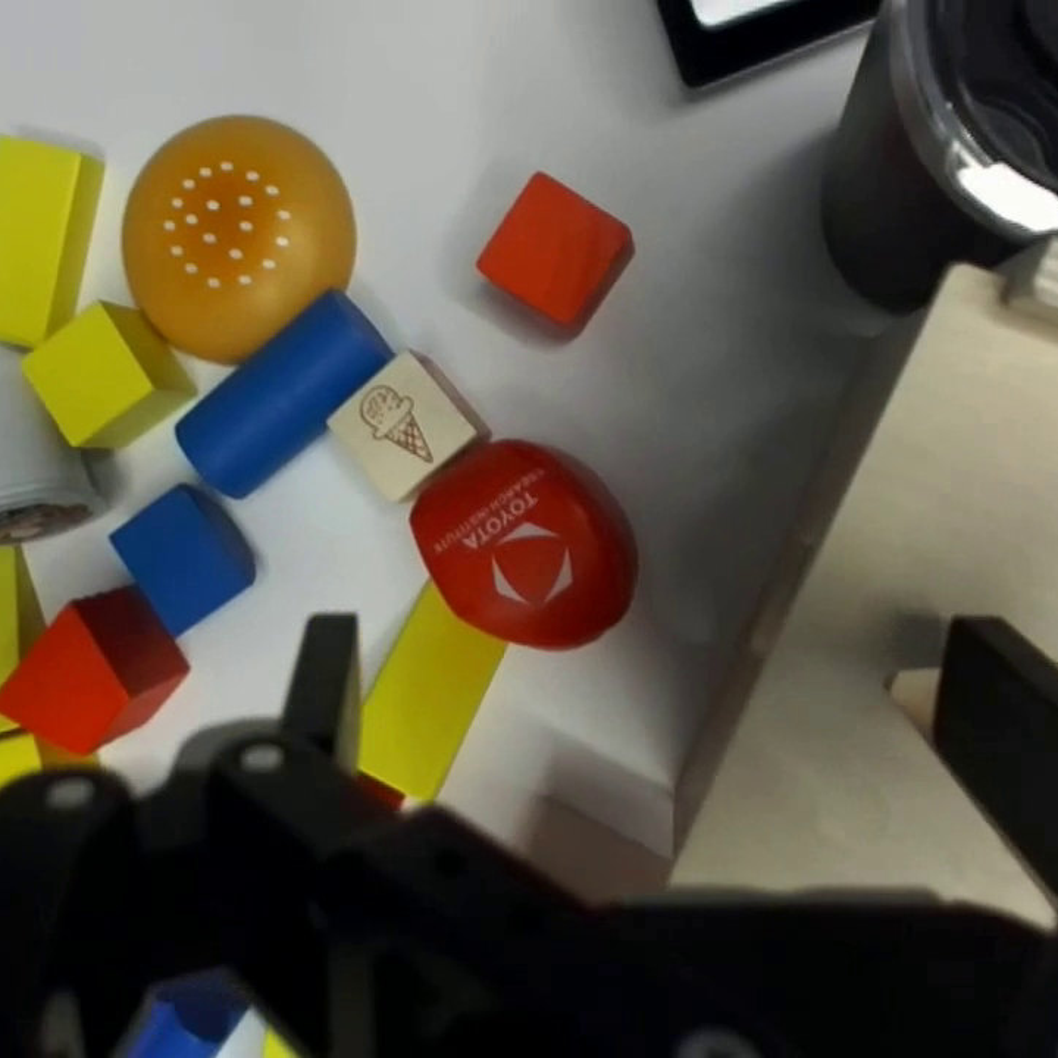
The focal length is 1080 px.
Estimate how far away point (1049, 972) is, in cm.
7.7
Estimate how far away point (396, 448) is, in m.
0.279
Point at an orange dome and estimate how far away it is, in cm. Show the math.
Pixel: (240, 210)
Endpoints: (135, 300), (330, 161)
Apparent size = sqrt((330 - 135)^2 + (300 - 161)^2) = 239 px
Actual size ≈ 6.8 cm
Distance = focal length * actual size / apparent size = 1080 * 6.8 / 239 = 30.7 cm
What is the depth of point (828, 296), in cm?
28.4
